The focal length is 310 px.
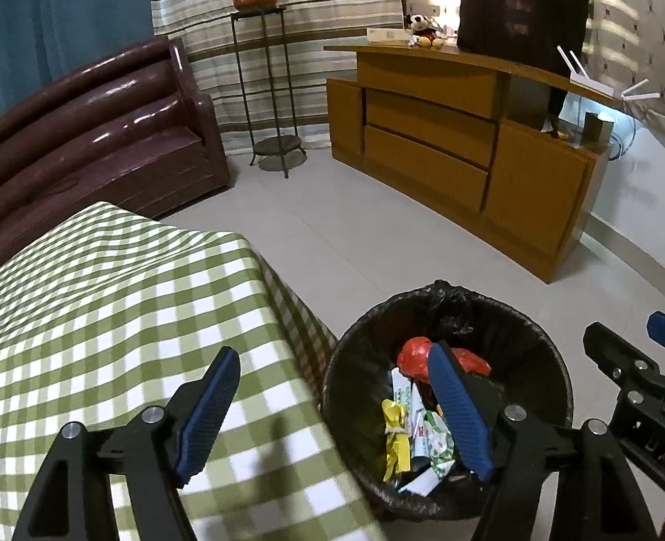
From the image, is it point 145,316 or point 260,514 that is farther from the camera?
point 145,316

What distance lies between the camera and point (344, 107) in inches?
55.09

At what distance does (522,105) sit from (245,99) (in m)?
1.431

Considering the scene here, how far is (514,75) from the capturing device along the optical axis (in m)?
0.699

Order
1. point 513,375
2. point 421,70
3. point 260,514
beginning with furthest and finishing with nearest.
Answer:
1. point 421,70
2. point 513,375
3. point 260,514

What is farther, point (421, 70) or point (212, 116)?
point (212, 116)

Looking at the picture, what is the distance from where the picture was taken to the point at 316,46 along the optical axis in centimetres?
147.3

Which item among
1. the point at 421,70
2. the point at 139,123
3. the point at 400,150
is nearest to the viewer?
the point at 421,70

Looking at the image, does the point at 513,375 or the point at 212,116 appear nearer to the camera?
the point at 513,375

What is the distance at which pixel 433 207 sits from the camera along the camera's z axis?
4.192 feet

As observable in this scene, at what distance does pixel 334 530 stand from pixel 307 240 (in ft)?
3.746

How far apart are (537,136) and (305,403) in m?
0.962

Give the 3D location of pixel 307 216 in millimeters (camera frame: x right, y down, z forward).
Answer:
(-108, -233, 1333)

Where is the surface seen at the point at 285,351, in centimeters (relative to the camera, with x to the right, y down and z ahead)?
(-2.7, 4.6, 17.2)

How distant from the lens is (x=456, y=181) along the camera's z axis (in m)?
1.084

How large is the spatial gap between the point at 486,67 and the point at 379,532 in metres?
1.029

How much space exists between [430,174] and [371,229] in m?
0.333

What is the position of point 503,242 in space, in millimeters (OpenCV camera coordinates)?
(634, -104, 1031)

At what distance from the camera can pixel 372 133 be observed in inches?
52.74

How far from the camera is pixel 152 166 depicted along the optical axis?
4.124 ft

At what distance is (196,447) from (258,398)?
8.3cm

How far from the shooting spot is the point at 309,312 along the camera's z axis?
37.2cm

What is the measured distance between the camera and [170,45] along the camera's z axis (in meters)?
1.352
